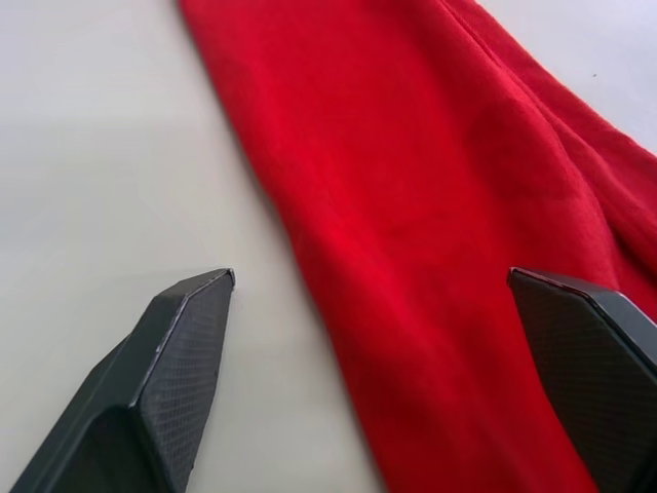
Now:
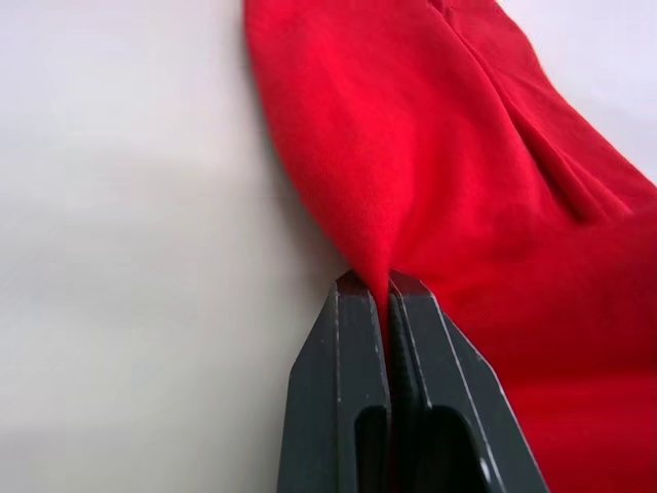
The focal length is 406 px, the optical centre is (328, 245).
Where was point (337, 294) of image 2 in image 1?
on the gripper
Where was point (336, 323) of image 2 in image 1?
on the gripper
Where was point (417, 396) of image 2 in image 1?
on the gripper
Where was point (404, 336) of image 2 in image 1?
on the gripper
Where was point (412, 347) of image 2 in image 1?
on the gripper
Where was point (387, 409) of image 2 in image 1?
on the gripper
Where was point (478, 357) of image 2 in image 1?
on the gripper
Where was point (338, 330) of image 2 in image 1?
on the gripper
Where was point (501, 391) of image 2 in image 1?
on the gripper
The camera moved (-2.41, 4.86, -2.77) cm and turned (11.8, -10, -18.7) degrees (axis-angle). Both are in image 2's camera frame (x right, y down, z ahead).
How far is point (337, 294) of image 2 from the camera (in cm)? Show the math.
In image 1: it moves with the camera, so can't triangulate
Estimated depth ~ 7.2 cm
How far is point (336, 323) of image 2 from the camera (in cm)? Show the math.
In image 1: it moves with the camera, so can't triangulate
Estimated depth ~ 6.7 cm
